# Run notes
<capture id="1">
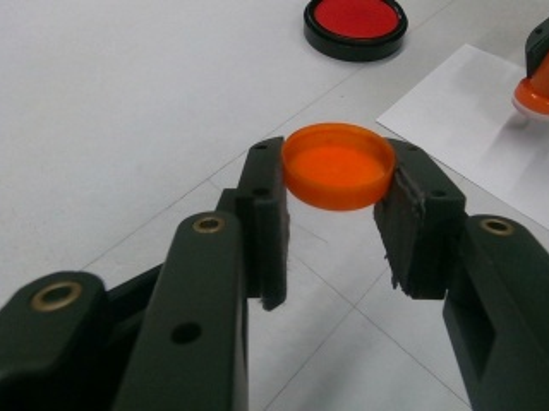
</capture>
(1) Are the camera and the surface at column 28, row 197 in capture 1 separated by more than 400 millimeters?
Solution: No
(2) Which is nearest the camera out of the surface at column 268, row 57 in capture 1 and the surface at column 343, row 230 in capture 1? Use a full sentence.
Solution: Of the surface at column 268, row 57 in capture 1 and the surface at column 343, row 230 in capture 1, the one in front from the camera's view is the surface at column 343, row 230 in capture 1.
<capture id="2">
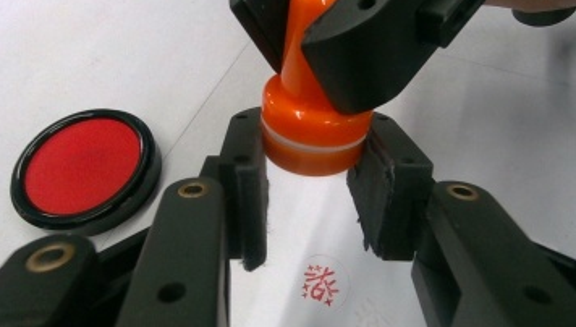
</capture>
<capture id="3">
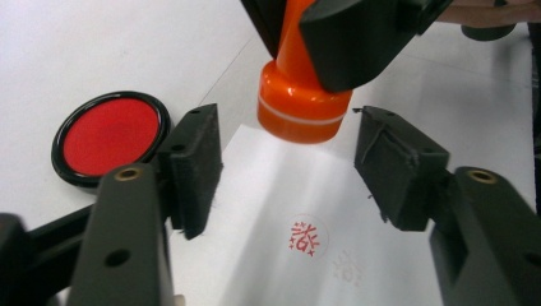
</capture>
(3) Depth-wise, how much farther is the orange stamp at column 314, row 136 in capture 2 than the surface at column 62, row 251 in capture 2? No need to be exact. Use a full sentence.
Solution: The distance from the camera to the orange stamp at column 314, row 136 in capture 2 exceeds that to the surface at column 62, row 251 in capture 2 by 33 millimeters.
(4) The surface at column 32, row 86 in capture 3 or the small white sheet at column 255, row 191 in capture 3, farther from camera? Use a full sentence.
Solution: Of the surface at column 32, row 86 in capture 3 and the small white sheet at column 255, row 191 in capture 3, the more distant from the viewpoint is the surface at column 32, row 86 in capture 3.
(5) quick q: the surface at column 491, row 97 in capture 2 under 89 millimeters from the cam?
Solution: No
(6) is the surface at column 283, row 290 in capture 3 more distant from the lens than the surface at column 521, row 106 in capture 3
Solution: No
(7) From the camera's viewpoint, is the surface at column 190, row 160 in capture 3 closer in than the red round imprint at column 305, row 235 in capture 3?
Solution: Yes
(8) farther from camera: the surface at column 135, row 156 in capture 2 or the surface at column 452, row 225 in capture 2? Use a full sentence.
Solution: Measured from the camera, the farther of the surface at column 135, row 156 in capture 2 and the surface at column 452, row 225 in capture 2 is the surface at column 135, row 156 in capture 2.
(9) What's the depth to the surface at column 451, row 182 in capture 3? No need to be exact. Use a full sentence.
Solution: The distance from the camera to the surface at column 451, row 182 in capture 3 comes out to 65 millimeters.
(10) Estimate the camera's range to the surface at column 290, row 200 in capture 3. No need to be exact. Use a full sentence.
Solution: The camera sees the surface at column 290, row 200 in capture 3 at a depth of 150 millimeters.
